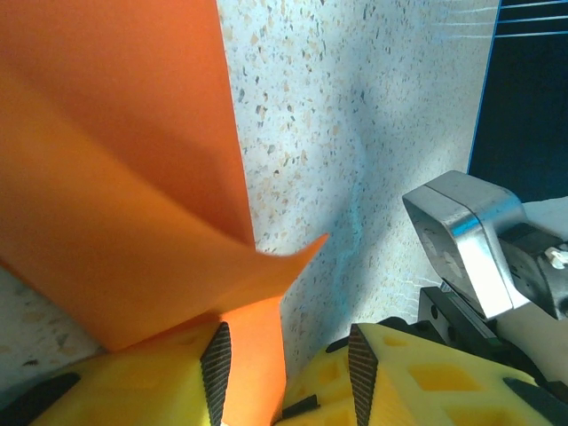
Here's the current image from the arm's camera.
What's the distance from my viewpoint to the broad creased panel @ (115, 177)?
Roughly 6.2 cm.
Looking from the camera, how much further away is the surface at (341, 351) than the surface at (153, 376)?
Roughly 9.5 cm.
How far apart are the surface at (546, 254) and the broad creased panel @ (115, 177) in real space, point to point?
Roughly 10.9 cm.
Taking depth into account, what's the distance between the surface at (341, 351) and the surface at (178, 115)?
Roughly 12.9 cm.
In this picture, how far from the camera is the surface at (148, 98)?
Roughly 6.5 cm.
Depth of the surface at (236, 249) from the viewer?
Roughly 9.2 cm.
